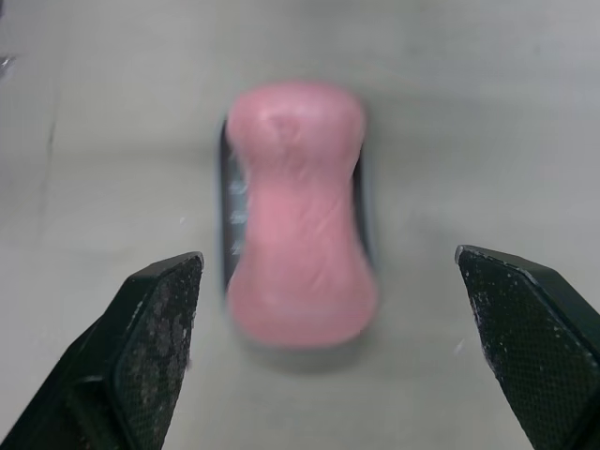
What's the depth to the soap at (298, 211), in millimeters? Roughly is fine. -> Maybe 120 mm.
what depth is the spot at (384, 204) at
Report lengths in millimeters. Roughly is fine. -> Maybe 147 mm.
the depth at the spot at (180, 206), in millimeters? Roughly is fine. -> The depth is 145 mm.
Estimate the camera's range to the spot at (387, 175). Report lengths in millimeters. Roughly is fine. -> I'd estimate 150 mm.
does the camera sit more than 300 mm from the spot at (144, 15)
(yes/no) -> no
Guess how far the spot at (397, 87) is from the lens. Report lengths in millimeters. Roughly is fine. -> Maybe 157 mm.
